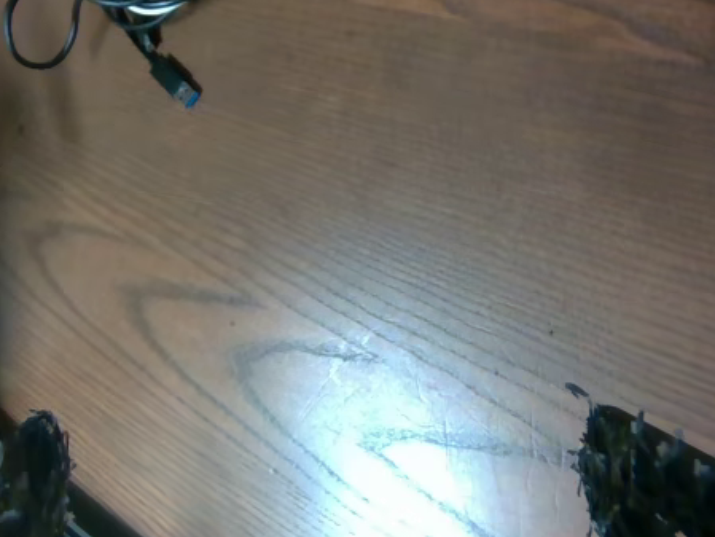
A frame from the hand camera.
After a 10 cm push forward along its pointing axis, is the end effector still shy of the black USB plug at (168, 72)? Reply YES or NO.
YES.

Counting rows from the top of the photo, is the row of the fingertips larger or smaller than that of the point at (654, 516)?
Smaller.

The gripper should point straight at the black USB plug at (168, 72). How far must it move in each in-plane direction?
Left 10 cm / up 5 cm.

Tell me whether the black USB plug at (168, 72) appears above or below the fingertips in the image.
Above.

